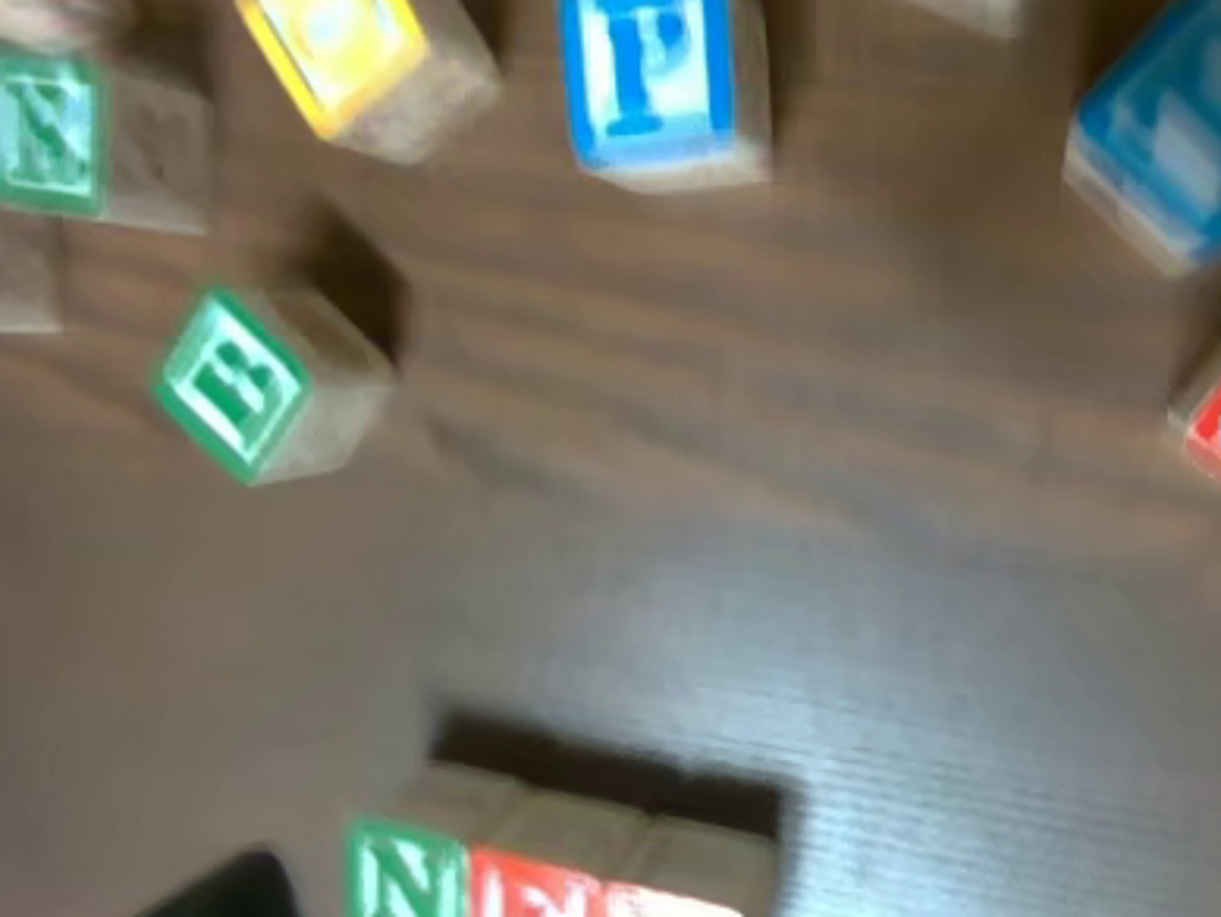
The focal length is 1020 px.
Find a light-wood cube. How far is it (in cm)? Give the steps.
Location: (378, 51)
Opposite edges: (277, 73), (497, 73)
Size in pixels = 497 − 277 = 220 px
Physical size ≈ 4.1 cm
Depth = focal length × physical size / size in pixels = 1020 × 4.1 / 220 = 19.0 cm
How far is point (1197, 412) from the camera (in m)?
0.165
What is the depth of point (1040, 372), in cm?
19.6
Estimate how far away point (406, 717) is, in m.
0.248
